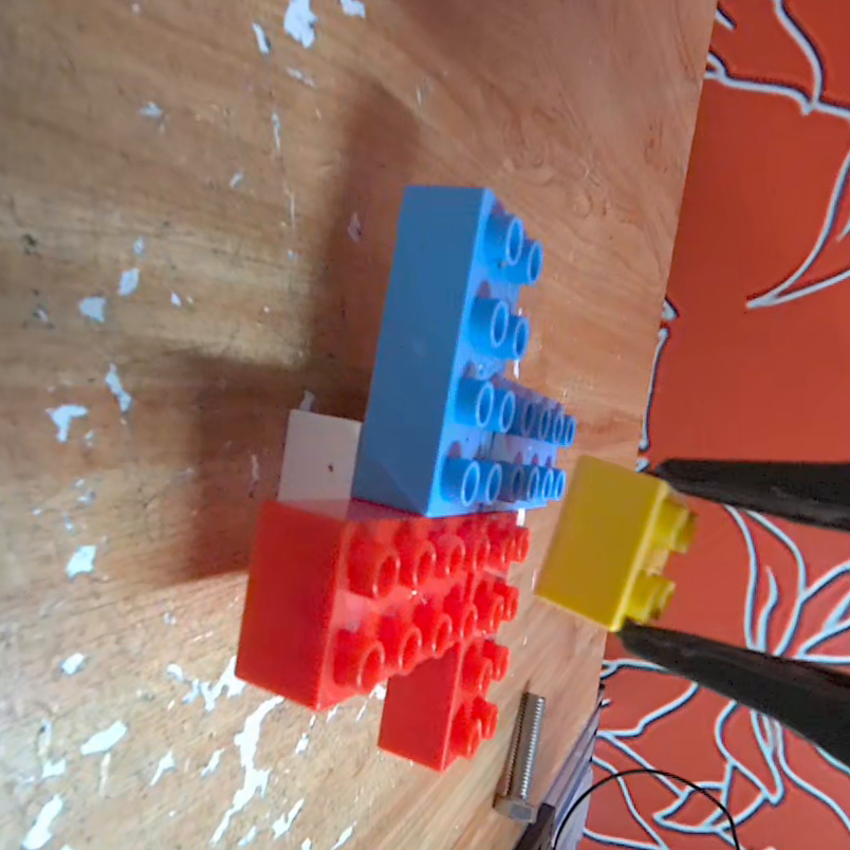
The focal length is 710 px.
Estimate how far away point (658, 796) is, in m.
0.708
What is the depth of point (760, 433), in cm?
63.3
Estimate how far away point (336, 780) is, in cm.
21.8
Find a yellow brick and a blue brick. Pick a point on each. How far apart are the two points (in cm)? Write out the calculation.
Yellow brick: pixel (622, 525), depth ≈ 16.6 cm
Blue brick: pixel (460, 442), depth ≈ 15.6 cm
Offset in the image plane ≈ 4.3 cm
Depth offset = 16.6 - 15.6 = 1.0 cm
Distance = √(offset in the image plane² + depth offset²) = √(4.3² + 1.0²) = 4.4 cm
